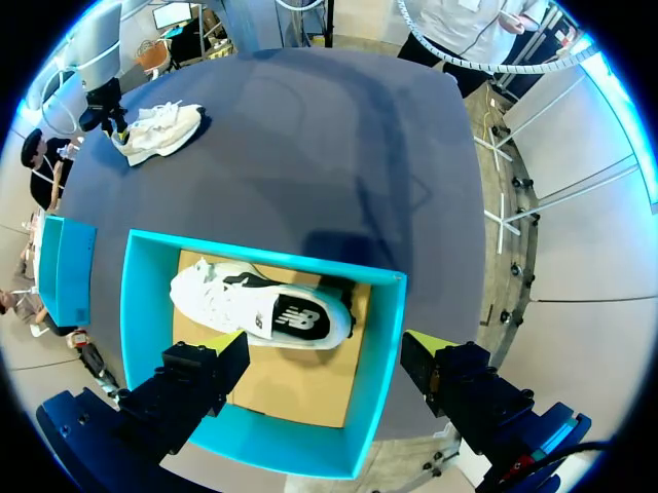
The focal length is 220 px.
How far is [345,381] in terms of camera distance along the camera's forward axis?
0.321 metres

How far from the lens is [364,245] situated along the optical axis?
14.05 inches

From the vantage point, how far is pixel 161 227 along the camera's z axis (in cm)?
36.2

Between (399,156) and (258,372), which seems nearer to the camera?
(258,372)

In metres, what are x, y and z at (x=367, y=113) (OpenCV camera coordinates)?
(0.088, -0.300, 0.398)

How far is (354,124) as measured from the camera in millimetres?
392

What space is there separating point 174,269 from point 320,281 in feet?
0.913

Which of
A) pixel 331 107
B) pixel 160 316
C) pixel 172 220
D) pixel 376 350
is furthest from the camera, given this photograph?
pixel 331 107

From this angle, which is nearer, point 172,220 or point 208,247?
point 208,247

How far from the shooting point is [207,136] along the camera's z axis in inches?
15.44

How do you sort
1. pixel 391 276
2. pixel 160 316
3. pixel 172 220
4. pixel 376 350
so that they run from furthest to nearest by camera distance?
1. pixel 172 220
2. pixel 160 316
3. pixel 376 350
4. pixel 391 276

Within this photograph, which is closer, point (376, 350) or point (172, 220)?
point (376, 350)

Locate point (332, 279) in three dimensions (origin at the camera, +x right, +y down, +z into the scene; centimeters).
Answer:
(0.9, 4.5, 34.6)

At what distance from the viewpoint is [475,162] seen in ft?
1.267

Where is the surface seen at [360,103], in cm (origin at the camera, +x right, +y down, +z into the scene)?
(7.5, -33.3, 40.2)

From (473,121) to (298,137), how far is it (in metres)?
1.762

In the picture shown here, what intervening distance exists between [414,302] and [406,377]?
13.9 centimetres

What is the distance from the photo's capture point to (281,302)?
302 millimetres

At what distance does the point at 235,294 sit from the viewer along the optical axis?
0.257 m

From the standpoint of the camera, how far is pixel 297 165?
37.8 centimetres

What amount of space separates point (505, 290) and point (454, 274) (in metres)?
1.259

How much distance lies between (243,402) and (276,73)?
0.761 meters

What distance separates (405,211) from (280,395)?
398 millimetres
